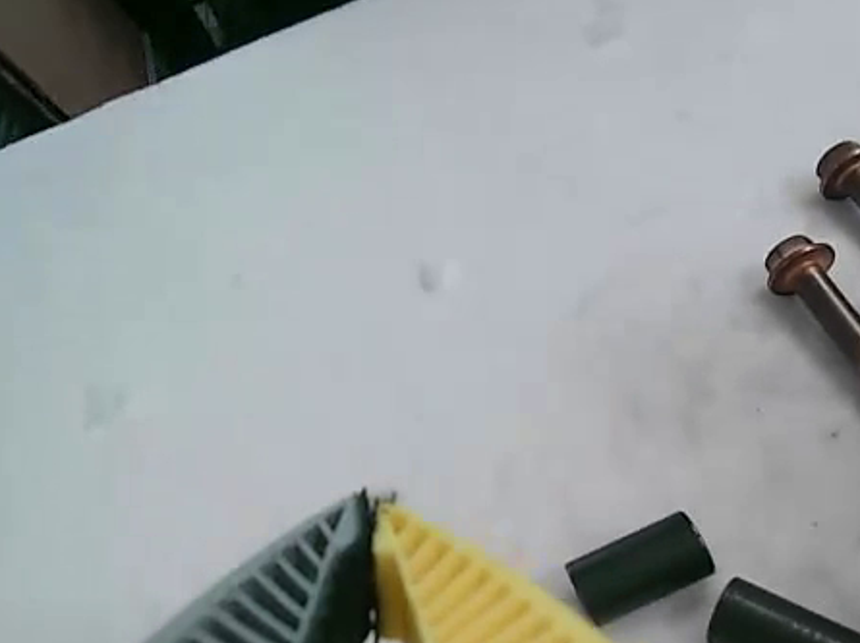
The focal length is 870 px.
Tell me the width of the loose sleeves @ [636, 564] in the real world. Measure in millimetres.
~17 mm
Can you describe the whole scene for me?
Two ribbed gripper fingers, one grey and one yellow, reach in from the bottom edge over a pale, slightly marked surface. To the right are two coppery-brown flanged bolts and two dark cylindrical pieces, some cut off by the frame. Beyond the surface's edge, the top left corner shows a dark background with something brownish.
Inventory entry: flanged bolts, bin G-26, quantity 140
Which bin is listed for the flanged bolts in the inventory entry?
G-26
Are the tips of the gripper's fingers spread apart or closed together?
Closed together
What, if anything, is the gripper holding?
Nothing
